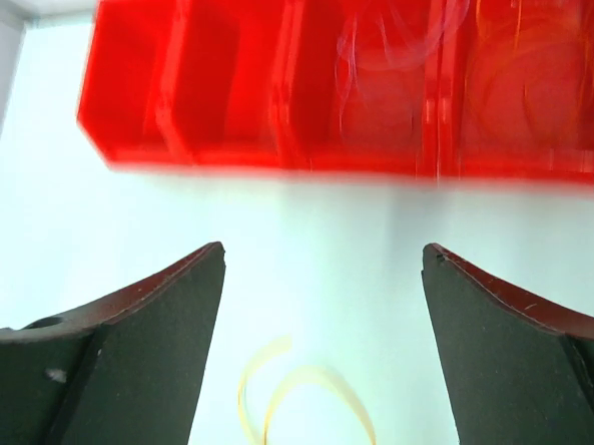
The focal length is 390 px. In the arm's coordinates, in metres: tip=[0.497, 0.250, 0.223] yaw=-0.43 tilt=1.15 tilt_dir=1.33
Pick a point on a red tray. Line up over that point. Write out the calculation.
Red tray: pixel (428, 71)
Where the gripper would land: (416, 275)
Error right in the picture ≈ 0.030 m
Error up in the picture ≈ 0.135 m
Picture right, in the arm's axes = (cos(yaw), sin(yaw)) = (cos(-0.43), sin(-0.43)) = (0.909, -0.417)
Picture up, in the arm's axes = (-sin(yaw), cos(yaw)) = (0.417, 0.909)
Move = error right × picture right + error up × picture up = 0.030 × (0.909, -0.417) + 0.135 × (0.417, 0.909) = (0.084, 0.110) m
Target = tip + move = (0.497, 0.250) + (0.084, 0.110) = (0.581, 0.360) m
Distance to move = √(0.084² + 0.110²) = 0.138 m
Lined up to begin with (within 0.02 m)? 0.138 ≥ 0.02, so no
